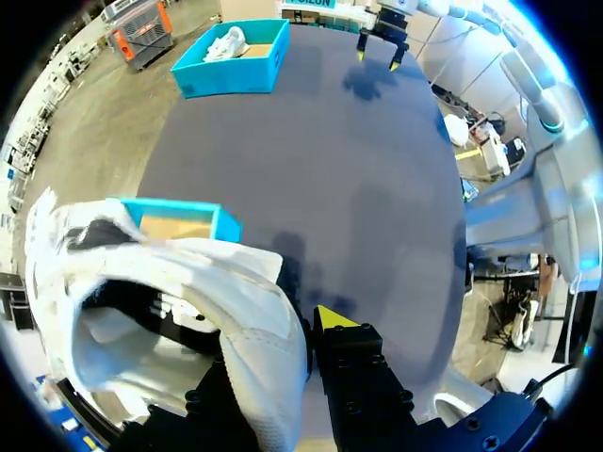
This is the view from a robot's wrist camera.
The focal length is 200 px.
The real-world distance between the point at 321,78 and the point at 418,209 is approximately 51.4 centimeters.
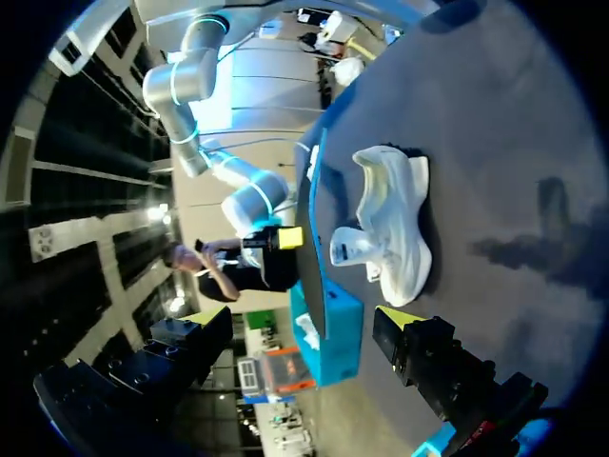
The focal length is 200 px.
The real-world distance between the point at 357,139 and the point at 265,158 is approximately 181.8 centimeters.
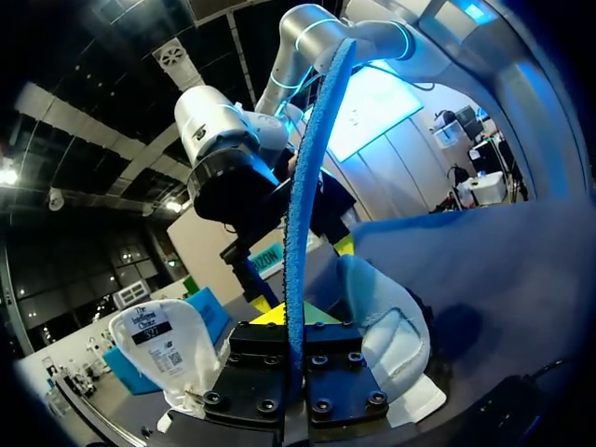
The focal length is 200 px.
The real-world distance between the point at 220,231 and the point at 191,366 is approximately 234.2 centimeters.
